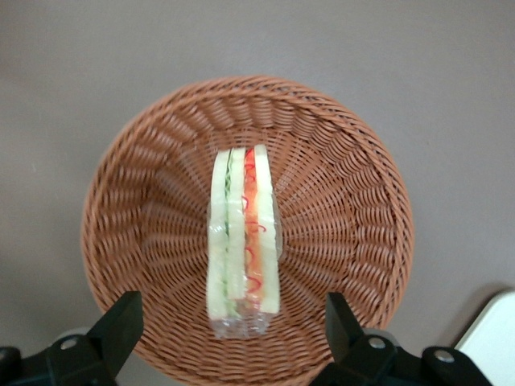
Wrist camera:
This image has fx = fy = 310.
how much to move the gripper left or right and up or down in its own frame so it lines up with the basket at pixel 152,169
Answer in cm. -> left 9 and up 6
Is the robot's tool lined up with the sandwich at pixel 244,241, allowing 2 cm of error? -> Yes.
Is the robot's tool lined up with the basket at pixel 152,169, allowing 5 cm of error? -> No.
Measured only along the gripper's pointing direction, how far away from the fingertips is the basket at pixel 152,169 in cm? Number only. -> 15
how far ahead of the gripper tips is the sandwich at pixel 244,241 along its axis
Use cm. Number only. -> 6
